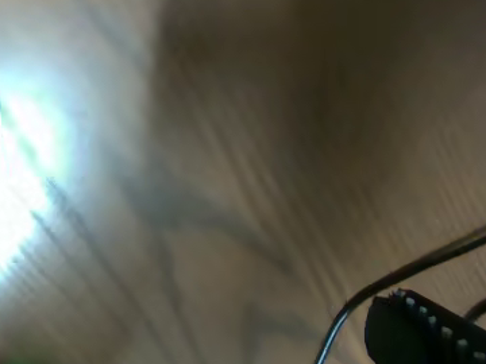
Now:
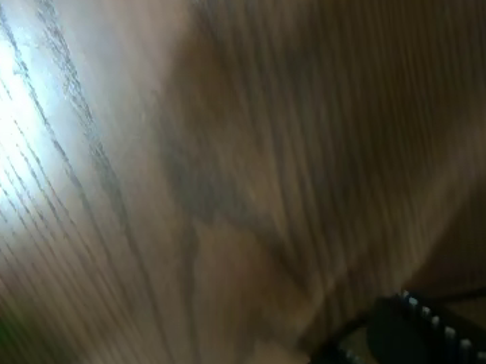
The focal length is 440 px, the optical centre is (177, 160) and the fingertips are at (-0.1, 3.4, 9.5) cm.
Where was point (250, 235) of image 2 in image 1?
[220, 232]
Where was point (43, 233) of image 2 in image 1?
[20, 274]
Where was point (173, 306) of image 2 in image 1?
[165, 319]
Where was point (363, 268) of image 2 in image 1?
[346, 240]
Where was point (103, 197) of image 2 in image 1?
[67, 227]
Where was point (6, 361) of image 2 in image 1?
out of view
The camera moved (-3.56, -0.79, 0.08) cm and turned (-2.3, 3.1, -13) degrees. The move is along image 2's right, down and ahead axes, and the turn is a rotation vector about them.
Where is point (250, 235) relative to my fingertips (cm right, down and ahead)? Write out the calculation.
Same point in image 1: (220, 232)
Lens distortion: small
Corrected for the turn = (220, 232) rotated by (2.3, -3.1, 13) degrees = (181, 219)
Shift in x = 181 - 250 = -69 px
Pixels from centre = 181 - 177 = 4 px
Depth = (focal length * move right - pixels from centre * move ahead) / shift = (440 * (-3.56) - 4 * 0.08) / (-69) = (-1566.4 - 0.32) / (-69) = -1566.72 / (-69) = 22.7 cm
Right of the camera = (x - centre x) * depth / focal length = (250 - 177) * 22.7 / 440 = 3.8 cm
Down from the camera = (y - centre y) * depth / focal length = (235 - 160) * 22.7 / 440 = 3.9 cm
From the fingertips = (right, down, depth) - fingertips = (3.8, 3.9, 22.7) - (-0.1, 3.4, 9.5) = (3.9, 0.5, 13.2) cm
Between the fingers? no
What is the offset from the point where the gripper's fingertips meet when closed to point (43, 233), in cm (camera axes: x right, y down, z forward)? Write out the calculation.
Same point in image 1: (20, 274)
Lens distortion: small
Corrected for the turn = (20, 274) rotated by (2.3, -3.1, 13) degrees = (-26, 216)
Shift in x = -26 - 43 = -69 px
Pixels from centre = -26 - 177 = -203 px
Depth = (focal length * move right - pixels from centre * move ahead) / shift = (440 * (-3.56) - (-203) * 0.08) / (-69) = (-1566.4 - (-16.24)) / (-69) = -1550.16 / (-69) = 22.5 cm
Right of the camera = (x - centre x) * depth / focal length = (43 - 177) * 22.5 / 440 = -6.9 cm
Down from the camera = (y - centre y) * depth / focal length = (233 - 160) * 22.5 / 440 = 3.7 cm
From the fingertips = (right, down, depth) - fingertips = (-6.9, 3.7, 22.5) - (-0.1, 3.4, 9.5) = (-6.8, 0.3, 13.0) cm
Between the fingers? no
